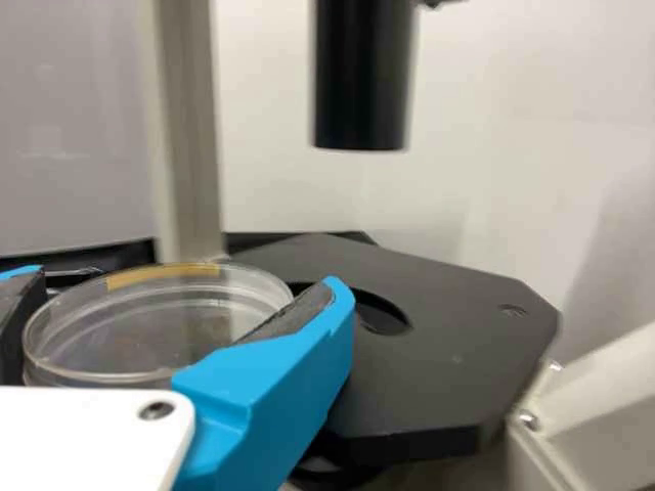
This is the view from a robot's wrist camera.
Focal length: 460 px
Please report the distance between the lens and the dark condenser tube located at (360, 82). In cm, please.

18.7cm

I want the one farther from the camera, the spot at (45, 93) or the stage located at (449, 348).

the spot at (45, 93)

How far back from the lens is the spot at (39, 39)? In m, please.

0.343m

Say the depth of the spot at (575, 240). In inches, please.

15.7in

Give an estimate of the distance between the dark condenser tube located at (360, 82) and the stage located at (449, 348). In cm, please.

11.4cm

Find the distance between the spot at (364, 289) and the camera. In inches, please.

9.9in

